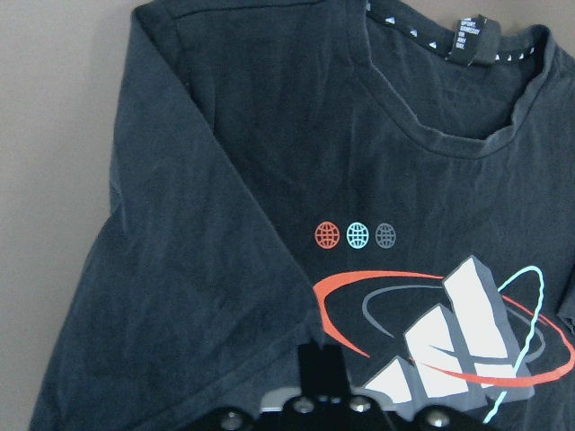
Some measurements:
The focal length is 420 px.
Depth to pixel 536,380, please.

32.0 centimetres

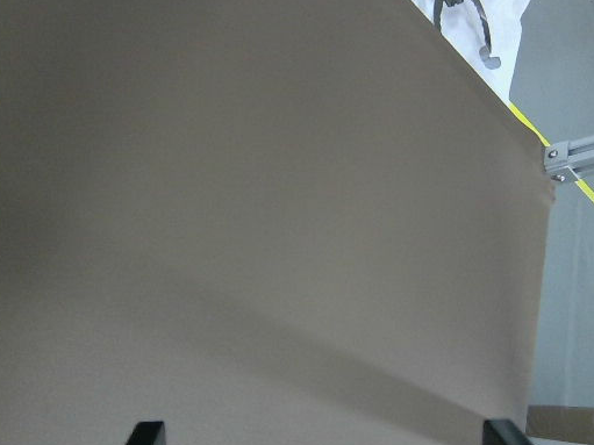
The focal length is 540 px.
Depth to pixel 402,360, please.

41.5 centimetres

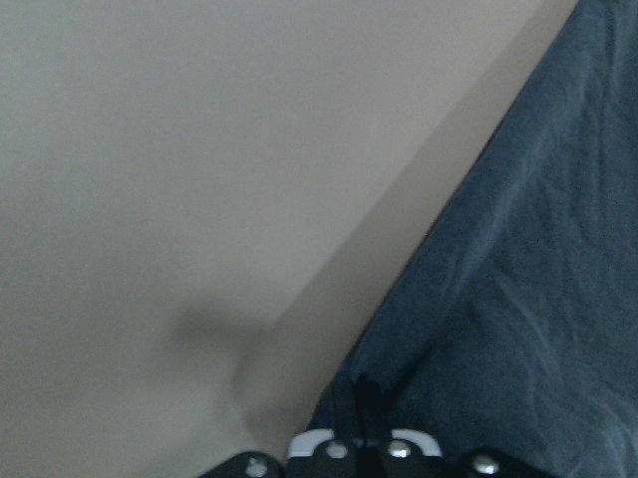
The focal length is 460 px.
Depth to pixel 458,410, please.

18.3 centimetres

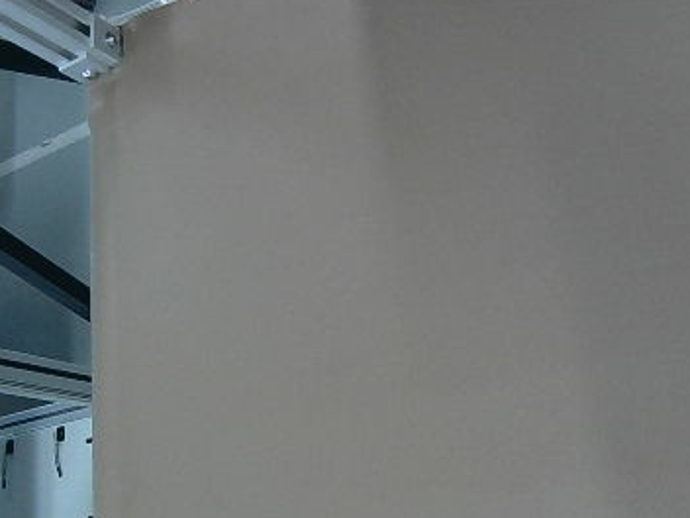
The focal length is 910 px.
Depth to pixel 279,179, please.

52.8 centimetres

